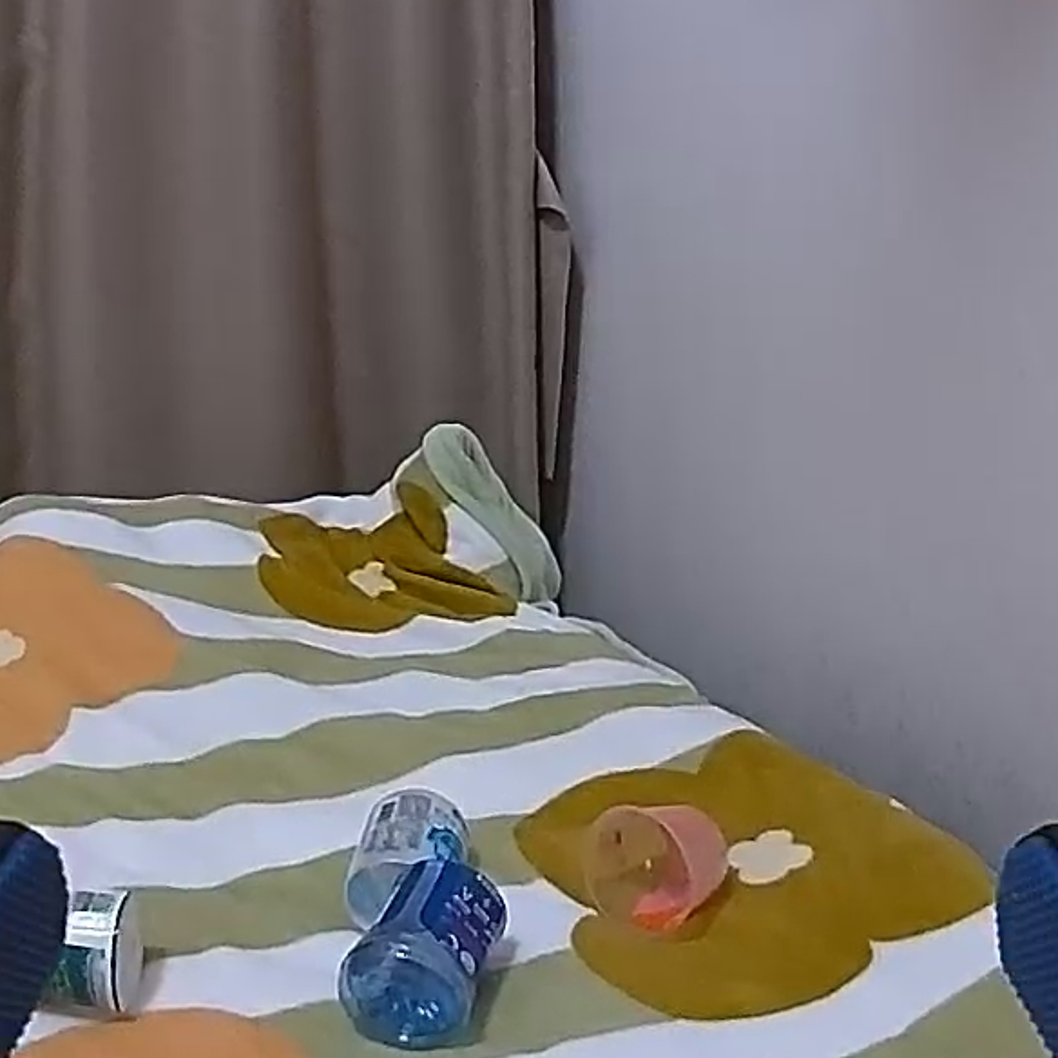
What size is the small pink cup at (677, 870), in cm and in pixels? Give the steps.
Actual span ≈ 8.6 cm
Opposite edges: (587, 870), (727, 870)
Span in the image = 727 − 587 = 140 px
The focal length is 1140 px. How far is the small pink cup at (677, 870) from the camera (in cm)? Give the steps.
Depth = focal length × actual span / span in the image = 1140 × 8.6 / 140 = 70.0 cm
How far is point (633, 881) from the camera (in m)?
0.658
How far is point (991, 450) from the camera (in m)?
0.833
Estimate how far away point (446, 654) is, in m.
0.980
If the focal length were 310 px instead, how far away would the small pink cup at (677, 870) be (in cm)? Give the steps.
Depth = focal length × actual span / span in the image = 310 × 8.6 / 140 = 19.0 cm
